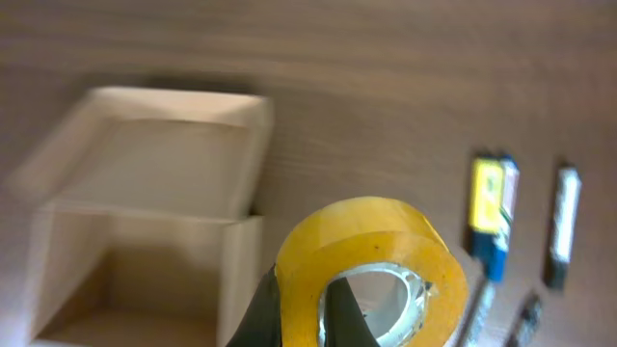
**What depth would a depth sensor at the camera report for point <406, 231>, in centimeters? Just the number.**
8.5

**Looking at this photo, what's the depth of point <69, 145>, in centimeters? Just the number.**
32.0

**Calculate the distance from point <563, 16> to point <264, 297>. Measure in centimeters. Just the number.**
47.6

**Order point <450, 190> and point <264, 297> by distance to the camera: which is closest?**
point <264, 297>

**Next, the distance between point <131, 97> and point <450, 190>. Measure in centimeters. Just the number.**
38.1

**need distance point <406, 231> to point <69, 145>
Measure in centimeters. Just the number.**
36.2

